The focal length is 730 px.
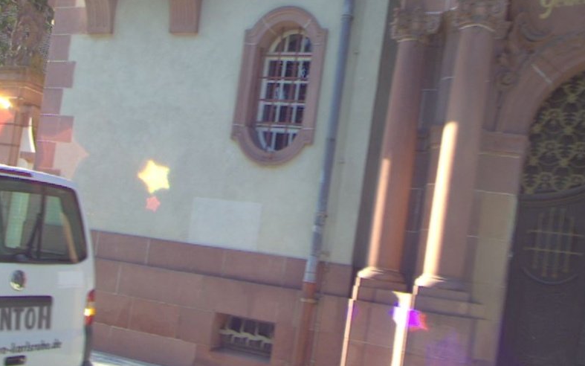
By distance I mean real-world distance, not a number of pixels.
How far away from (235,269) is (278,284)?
589 millimetres

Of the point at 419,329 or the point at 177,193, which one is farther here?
the point at 177,193

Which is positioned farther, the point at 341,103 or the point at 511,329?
the point at 341,103

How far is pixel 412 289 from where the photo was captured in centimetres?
768

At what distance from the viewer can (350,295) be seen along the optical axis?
815 cm

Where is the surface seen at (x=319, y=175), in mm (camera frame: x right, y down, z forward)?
(294, -73, 8477)

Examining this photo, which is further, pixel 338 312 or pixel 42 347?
pixel 338 312

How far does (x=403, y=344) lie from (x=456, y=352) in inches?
19.5

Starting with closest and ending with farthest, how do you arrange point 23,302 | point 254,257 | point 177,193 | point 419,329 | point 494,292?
1. point 23,302
2. point 419,329
3. point 494,292
4. point 254,257
5. point 177,193

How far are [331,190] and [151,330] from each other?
111 inches

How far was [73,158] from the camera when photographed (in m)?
9.87

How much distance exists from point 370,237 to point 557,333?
2130mm

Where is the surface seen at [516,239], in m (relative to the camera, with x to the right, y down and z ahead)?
(2.39, 0.59, 7.97)

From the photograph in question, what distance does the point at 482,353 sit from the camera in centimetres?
745

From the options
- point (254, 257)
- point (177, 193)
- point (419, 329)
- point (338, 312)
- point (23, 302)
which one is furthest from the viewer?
point (177, 193)

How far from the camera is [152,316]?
8950 mm

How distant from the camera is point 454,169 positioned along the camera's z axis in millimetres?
7153

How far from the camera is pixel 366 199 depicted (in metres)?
8.35

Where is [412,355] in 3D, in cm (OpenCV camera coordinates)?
(112, 156, 684)

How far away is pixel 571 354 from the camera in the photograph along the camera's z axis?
24.8ft

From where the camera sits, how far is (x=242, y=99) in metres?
9.02

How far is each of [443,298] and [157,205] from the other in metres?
3.99

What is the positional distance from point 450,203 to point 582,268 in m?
1.71
